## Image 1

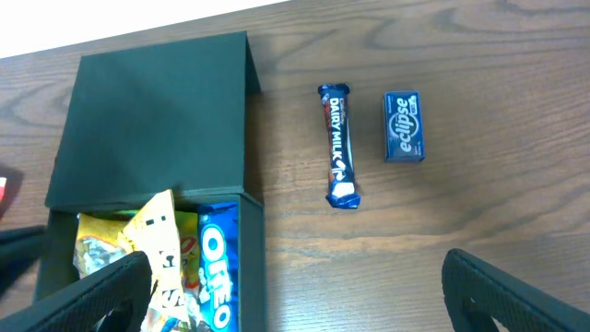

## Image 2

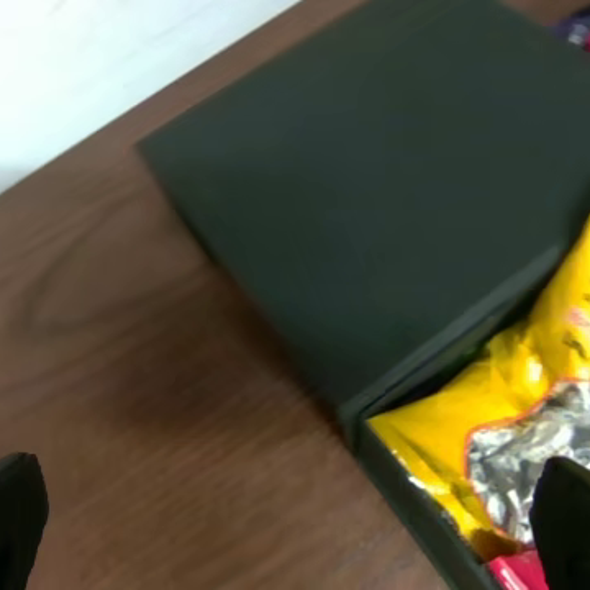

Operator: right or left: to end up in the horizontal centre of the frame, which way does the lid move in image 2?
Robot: Left.
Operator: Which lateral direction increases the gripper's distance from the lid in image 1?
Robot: Right.
